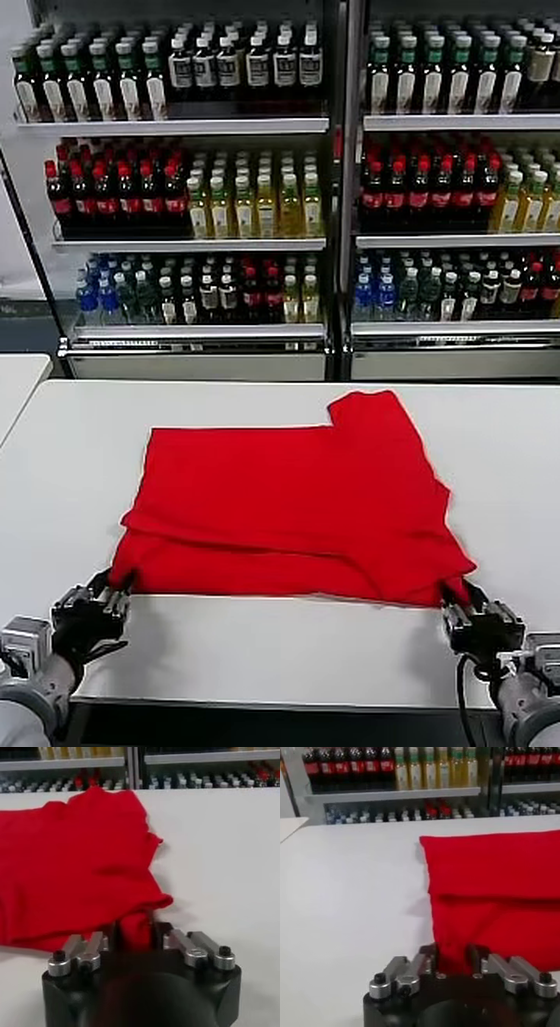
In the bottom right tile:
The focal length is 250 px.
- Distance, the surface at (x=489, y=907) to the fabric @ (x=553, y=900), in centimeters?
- 8.2 centimeters.
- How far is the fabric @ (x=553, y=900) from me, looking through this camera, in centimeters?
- 29.6 centimeters.
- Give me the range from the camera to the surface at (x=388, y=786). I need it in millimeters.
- 1307 millimeters.
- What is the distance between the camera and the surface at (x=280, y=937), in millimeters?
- 287 millimeters.
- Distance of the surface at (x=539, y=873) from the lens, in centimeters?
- 35.4 centimeters.
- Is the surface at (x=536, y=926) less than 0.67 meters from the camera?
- Yes.
